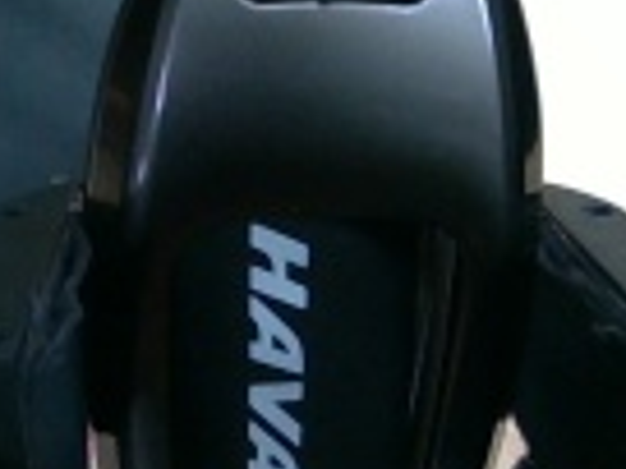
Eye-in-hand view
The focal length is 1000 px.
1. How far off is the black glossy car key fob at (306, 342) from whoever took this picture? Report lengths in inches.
3.6
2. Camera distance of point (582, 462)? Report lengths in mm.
86
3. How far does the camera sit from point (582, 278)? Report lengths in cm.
8.8
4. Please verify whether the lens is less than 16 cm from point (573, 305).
Yes
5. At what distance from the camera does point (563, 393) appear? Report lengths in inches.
3.5
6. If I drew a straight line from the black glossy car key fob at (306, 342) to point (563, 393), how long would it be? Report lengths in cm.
2.3
